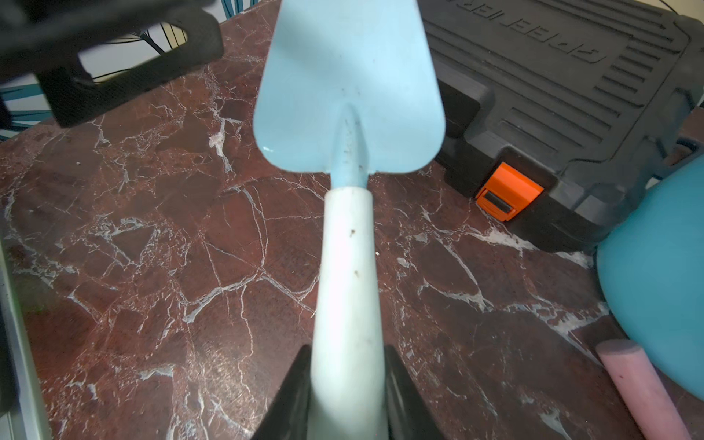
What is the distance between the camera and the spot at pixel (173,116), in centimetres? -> About 34.8 cm.
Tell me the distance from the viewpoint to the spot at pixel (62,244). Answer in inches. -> About 10.9 in.
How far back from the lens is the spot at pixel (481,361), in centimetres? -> About 20.7 cm.
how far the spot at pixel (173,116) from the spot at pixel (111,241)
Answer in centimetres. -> About 17.5 cm.
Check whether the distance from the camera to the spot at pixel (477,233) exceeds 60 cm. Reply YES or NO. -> NO.
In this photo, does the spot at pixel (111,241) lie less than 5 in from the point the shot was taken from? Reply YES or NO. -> NO.
